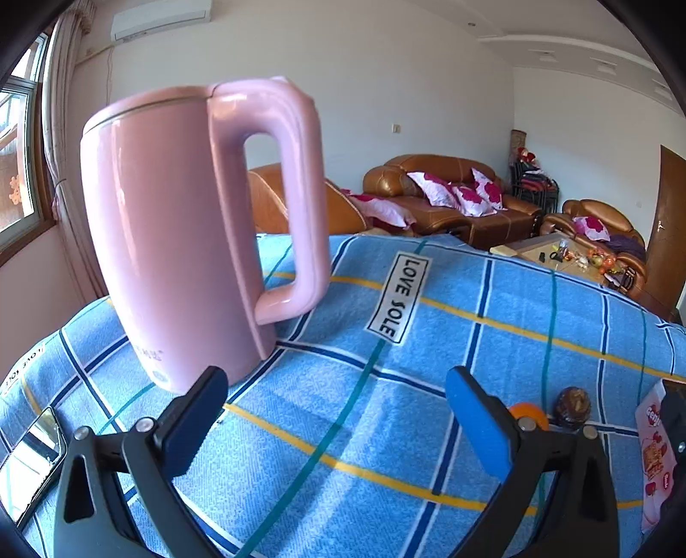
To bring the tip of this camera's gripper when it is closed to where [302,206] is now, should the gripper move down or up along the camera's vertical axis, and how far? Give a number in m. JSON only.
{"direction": "up", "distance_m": 0.085}

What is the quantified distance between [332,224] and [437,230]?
1.07 metres

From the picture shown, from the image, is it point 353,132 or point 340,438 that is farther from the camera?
point 353,132

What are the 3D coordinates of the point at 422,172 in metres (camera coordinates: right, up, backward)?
(0.817, 1.130, -2.167)

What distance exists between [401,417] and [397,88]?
280.3cm

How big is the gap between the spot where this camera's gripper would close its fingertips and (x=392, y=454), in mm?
74

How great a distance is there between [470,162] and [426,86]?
1.02 meters

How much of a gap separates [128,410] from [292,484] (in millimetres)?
152

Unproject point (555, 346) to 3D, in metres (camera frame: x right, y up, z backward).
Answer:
(0.207, -0.050, -0.179)

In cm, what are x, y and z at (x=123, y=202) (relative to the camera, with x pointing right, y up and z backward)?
(-11.6, 5.0, -10.2)

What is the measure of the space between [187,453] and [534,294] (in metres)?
0.29

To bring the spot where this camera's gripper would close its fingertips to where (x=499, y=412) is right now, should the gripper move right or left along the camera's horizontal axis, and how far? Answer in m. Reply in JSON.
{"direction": "right", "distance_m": 0.056}

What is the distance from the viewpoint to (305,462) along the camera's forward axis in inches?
5.32

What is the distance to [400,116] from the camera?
2110 mm

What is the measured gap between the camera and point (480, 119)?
252.1 centimetres

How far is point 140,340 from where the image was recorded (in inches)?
5.97

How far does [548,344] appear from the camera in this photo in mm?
182

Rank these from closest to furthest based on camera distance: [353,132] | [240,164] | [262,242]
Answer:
[240,164], [262,242], [353,132]

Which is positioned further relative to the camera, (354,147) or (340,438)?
(354,147)

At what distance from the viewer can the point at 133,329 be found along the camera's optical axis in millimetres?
147

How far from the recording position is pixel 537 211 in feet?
7.72

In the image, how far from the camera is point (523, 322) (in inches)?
7.81

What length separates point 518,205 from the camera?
246.3 cm

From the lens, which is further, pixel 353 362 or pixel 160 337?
pixel 353 362

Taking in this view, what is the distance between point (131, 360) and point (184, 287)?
0.469 feet

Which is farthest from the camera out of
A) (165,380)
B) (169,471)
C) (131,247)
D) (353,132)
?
(353,132)

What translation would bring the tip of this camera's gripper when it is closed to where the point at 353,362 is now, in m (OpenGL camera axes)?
(0.014, -0.019, -0.069)
